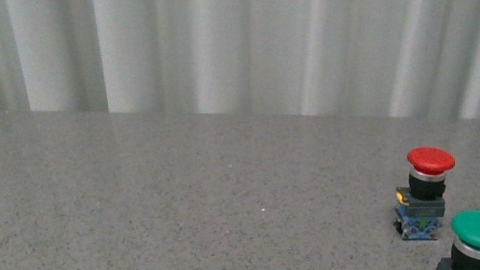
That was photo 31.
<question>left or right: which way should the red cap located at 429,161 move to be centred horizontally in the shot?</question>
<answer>Left</answer>
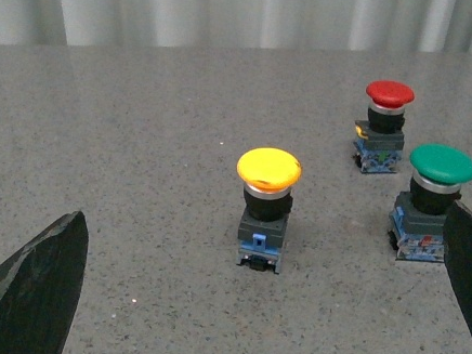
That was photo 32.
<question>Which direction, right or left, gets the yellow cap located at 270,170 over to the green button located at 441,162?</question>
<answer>Right</answer>
